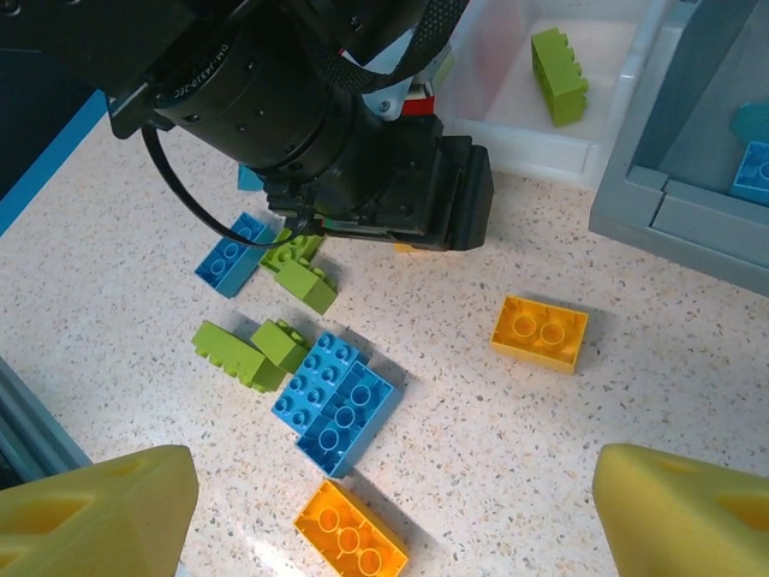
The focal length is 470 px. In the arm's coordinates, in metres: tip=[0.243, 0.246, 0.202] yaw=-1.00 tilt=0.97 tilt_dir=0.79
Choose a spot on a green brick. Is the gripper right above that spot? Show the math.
Green brick: pixel (559, 72)
Spot straight below the gripper: (502, 509)
Offset right in the picture ≈ 0.076 m
Offset up in the picture ≈ 0.270 m
Picture right, in the arm's axes = (cos(yaw), sin(yaw)) = (cos(-1.00), sin(-1.00)) = (0.540, -0.841)
Picture up, in the arm's axes = (-sin(yaw), cos(yaw)) = (0.841, 0.540)
Move = offset right × picture right + offset up × picture up = 0.076 × (0.540, -0.841) + 0.270 × (0.841, 0.540) = (0.268, 0.082) m
Target = tip + move = (0.243, 0.246) + (0.268, 0.082) = (0.511, 0.328) m
Distance to move = √(0.268² + 0.082²) = 0.280 m
Lined up (within 0.02 m)? 0.280 ≥ 0.02, so no
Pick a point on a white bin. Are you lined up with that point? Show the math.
White bin: pixel (529, 132)
Spot straight below the gripper: (502, 509)
Offset right in the picture ≈ 0.047 m
Offset up in the picture ≈ 0.212 m
Picture right, in the arm's axes = (cos(yaw), sin(yaw)) = (cos(-1.00), sin(-1.00)) = (0.540, -0.841)
Picture up, in the arm's axes = (-sin(yaw), cos(yaw)) = (0.841, 0.540)
Move = offset right × picture right + offset up × picture up = 0.047 × (0.540, -0.841) + 0.212 × (0.841, 0.540) = (0.204, 0.075) m
Target = tip + move = (0.243, 0.246) + (0.204, 0.075) = (0.447, 0.321) m
Distance to move = √(0.204² + 0.075²) = 0.217 m
Lined up (within 0.02 m)? 0.217 ≥ 0.02, so no
